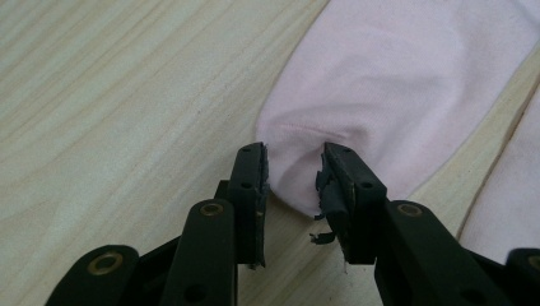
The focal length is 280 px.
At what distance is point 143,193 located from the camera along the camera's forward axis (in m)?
0.112

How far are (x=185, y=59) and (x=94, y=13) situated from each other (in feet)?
0.152

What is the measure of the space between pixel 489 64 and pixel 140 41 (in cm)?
15.3

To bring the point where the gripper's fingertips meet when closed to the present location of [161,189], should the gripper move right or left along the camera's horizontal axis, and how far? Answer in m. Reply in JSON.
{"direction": "left", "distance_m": 0.054}

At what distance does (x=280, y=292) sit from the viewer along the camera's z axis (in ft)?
0.352

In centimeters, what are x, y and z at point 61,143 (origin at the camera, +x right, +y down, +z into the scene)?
(-8.7, -0.4, 11.4)

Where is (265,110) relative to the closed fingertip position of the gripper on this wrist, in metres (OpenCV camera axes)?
(-0.012, -0.025, 0.002)

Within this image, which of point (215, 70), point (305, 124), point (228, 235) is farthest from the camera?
point (215, 70)

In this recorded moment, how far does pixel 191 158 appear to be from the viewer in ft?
0.373

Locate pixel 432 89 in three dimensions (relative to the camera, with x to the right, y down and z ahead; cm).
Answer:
(7.0, -2.7, 11.8)

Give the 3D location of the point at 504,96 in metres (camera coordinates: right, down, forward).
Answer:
(0.101, -0.025, 0.118)

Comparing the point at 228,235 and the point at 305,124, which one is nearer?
the point at 228,235

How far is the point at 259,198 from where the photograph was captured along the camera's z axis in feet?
0.247

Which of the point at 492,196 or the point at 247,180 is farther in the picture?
the point at 492,196

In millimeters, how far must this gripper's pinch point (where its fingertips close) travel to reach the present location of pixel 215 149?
33

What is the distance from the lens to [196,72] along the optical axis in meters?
0.118

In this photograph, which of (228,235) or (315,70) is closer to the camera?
(228,235)

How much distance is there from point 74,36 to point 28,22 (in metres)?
0.021

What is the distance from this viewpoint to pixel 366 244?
2.96 inches

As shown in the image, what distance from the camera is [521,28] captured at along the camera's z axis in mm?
122

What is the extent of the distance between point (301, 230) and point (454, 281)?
0.065m

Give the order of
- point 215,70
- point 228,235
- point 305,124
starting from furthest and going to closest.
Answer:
point 215,70
point 305,124
point 228,235

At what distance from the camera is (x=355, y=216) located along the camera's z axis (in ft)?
0.239

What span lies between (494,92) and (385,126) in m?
0.051

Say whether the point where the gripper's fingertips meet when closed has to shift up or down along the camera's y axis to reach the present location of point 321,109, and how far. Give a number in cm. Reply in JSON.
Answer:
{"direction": "up", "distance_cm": 2.4}

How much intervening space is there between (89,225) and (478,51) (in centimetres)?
18.0

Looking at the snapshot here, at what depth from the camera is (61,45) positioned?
11.9cm
